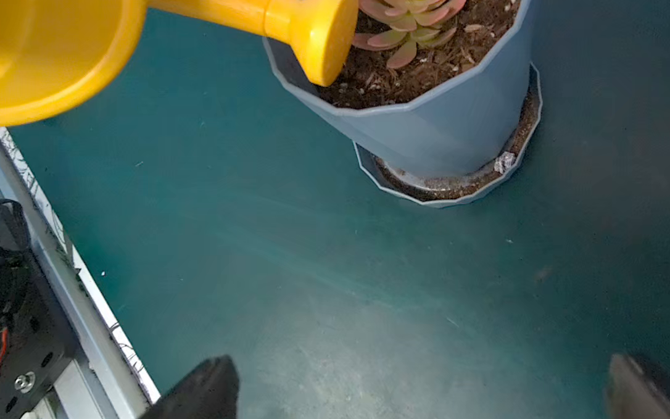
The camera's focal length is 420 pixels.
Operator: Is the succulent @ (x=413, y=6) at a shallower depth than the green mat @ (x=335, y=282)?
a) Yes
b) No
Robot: a
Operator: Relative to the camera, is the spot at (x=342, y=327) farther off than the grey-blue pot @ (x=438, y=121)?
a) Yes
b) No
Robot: a
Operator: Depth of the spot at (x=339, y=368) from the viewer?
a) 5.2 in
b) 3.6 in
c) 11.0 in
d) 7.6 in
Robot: c
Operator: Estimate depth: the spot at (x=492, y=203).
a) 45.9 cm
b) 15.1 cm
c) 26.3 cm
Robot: c
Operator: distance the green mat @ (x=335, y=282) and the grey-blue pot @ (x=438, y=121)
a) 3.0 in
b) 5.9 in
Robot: b
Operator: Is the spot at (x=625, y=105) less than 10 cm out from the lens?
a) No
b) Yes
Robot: a
